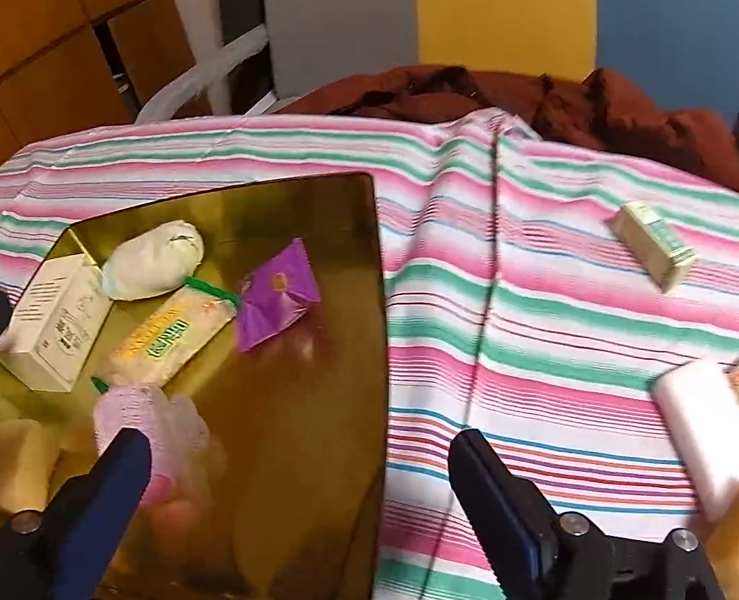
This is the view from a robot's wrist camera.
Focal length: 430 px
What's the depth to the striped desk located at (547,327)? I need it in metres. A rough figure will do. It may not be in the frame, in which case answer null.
0.26
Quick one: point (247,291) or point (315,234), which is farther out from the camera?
point (315,234)
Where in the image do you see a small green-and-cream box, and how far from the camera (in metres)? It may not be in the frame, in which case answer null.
(652,244), 0.28 metres
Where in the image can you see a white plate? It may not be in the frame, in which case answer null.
null
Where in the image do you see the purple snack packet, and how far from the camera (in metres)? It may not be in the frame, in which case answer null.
(275,303), 0.25 metres
